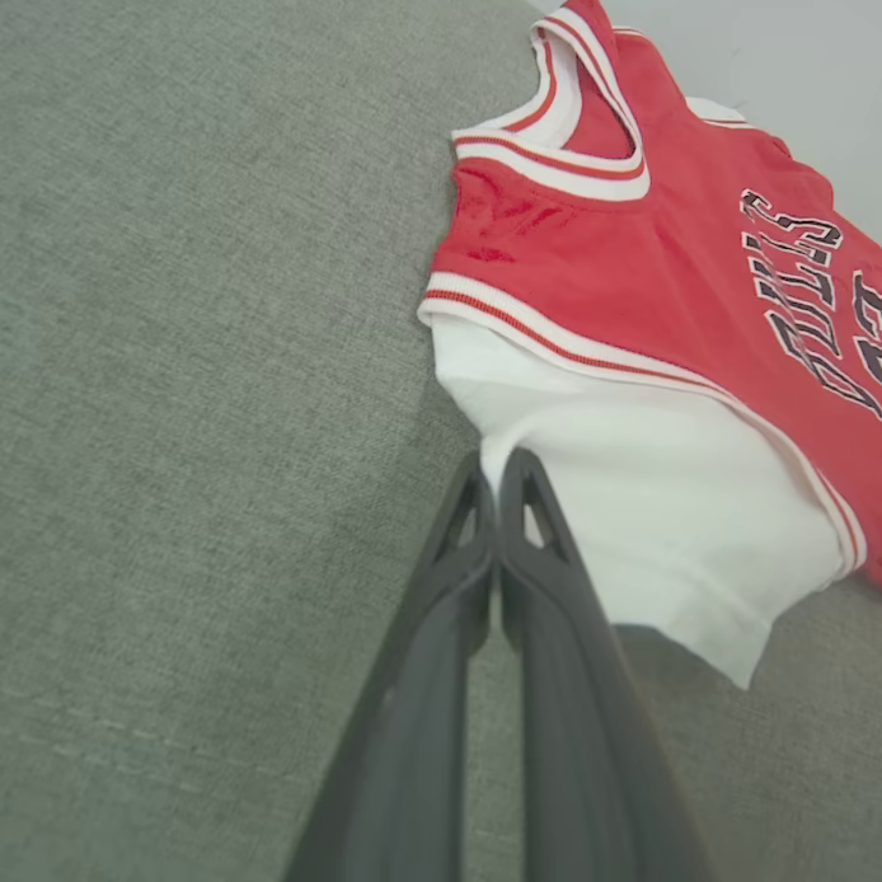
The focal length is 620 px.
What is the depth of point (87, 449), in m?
0.13
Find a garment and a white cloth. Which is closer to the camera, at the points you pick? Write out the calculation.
Garment: pixel (655, 254), depth ≈ 23.3 cm
White cloth: pixel (699, 524), depth ≈ 16.6 cm
Compare the depths: 16.6 < 23.3
Closer to the camera: white cloth
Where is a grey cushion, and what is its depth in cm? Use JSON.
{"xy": [73, 439], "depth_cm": 12.6}
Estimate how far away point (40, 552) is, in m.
0.12
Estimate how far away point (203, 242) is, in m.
0.16
